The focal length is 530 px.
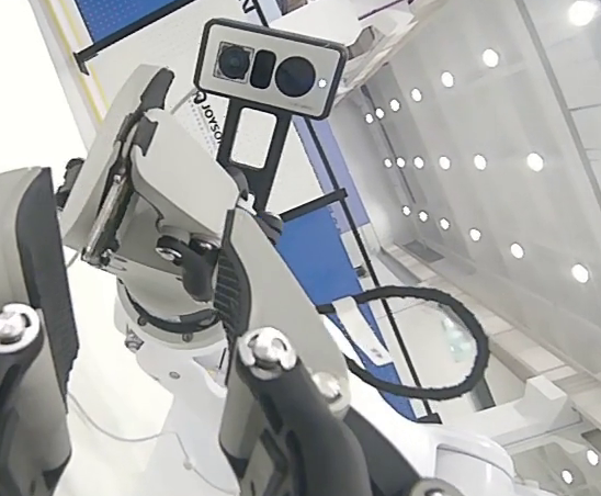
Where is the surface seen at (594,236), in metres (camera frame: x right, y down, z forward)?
(2.557, -0.110, 5.396)

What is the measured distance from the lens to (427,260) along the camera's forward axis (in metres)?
7.102

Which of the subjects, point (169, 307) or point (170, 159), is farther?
point (169, 307)

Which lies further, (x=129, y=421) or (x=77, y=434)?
(x=129, y=421)

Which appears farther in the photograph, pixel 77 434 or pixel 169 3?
pixel 169 3

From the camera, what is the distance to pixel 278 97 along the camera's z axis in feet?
0.777

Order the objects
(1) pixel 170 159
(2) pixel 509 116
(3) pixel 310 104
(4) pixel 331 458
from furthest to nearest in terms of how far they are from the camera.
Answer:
1. (2) pixel 509 116
2. (3) pixel 310 104
3. (1) pixel 170 159
4. (4) pixel 331 458

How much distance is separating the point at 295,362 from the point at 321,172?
3360 mm

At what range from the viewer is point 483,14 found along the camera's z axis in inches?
210.73

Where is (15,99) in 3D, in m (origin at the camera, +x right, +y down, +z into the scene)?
(-0.292, -0.157, 0.492)

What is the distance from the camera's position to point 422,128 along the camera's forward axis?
6.819 m

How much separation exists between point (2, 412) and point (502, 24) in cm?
582.7

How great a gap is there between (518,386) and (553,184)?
2.209m

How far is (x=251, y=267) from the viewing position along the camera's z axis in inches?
4.53

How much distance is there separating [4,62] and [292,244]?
2.935 meters

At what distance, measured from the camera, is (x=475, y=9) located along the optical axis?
17.770ft

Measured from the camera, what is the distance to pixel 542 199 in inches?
227.93

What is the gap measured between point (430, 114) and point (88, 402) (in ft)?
21.883

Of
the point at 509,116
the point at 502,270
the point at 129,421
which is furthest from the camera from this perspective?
the point at 502,270

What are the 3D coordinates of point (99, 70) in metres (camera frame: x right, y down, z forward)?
(-1.212, -1.104, 3.030)

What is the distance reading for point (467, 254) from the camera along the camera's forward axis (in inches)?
280.34

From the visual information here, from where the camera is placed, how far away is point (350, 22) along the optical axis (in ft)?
17.022

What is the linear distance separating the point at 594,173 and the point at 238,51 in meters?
5.519
